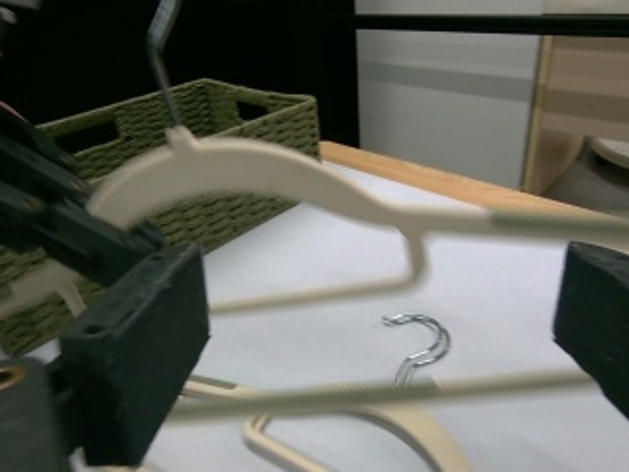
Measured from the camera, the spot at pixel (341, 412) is 29 centimetres away.
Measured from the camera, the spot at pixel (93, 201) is 18 centimetres away.
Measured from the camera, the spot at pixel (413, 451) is 26 centimetres away.
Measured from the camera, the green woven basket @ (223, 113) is 66 centimetres away.
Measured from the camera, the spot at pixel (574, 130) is 132 centimetres away.
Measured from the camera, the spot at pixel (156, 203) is 17 centimetres away.
